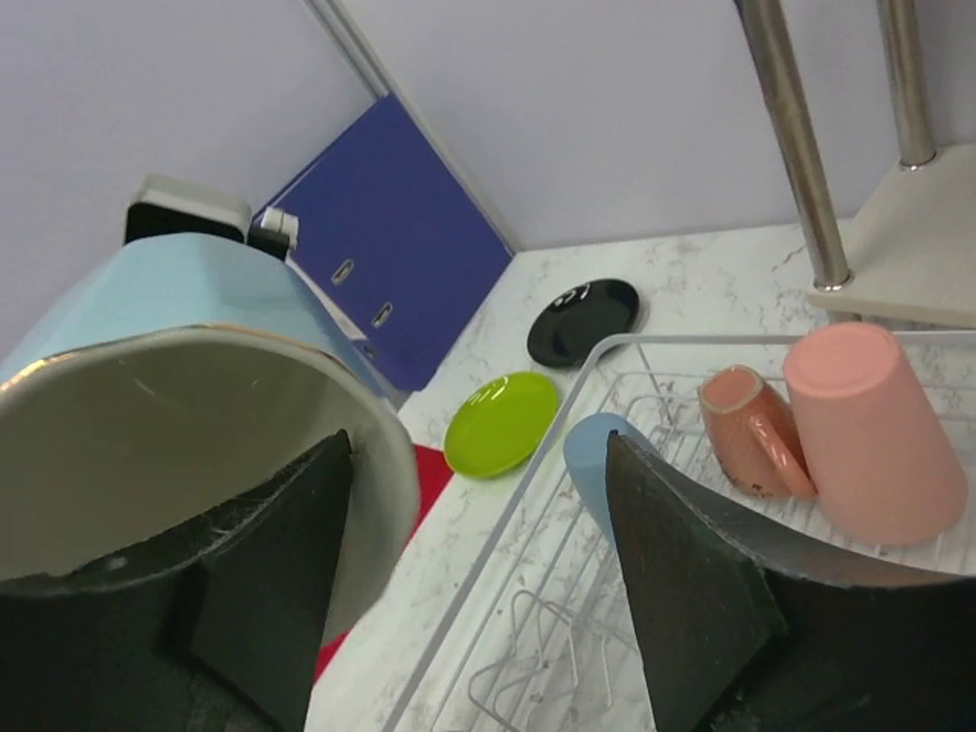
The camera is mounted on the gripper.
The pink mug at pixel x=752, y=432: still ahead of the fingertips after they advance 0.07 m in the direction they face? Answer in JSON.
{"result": true}

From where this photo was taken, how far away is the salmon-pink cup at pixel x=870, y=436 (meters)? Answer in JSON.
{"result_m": 0.329}

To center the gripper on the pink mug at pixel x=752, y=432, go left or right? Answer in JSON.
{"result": "right"}

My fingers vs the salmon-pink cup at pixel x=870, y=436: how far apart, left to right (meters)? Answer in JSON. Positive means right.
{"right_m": 0.217}

